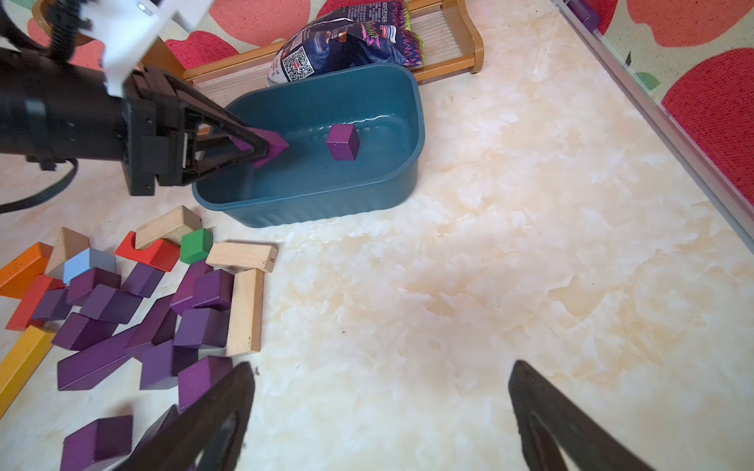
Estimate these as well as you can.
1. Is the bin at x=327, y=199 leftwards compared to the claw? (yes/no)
yes
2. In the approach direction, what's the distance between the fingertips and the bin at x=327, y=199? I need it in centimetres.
17.7 cm in the pointing direction.
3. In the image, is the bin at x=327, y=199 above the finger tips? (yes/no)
Yes.
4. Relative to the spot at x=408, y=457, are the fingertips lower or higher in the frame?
In the frame, the fingertips appear higher than the spot at x=408, y=457.
